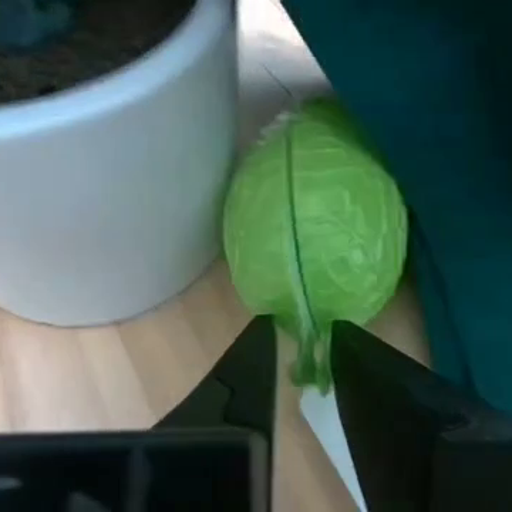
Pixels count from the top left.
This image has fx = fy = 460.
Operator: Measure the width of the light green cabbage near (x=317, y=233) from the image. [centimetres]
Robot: 4.8 centimetres.
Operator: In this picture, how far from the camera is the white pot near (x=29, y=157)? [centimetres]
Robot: 8.2 centimetres.
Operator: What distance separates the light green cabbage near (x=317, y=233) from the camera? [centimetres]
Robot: 10.8 centimetres.
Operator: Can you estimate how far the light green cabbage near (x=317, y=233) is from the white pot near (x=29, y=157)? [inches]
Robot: 2.4 inches.
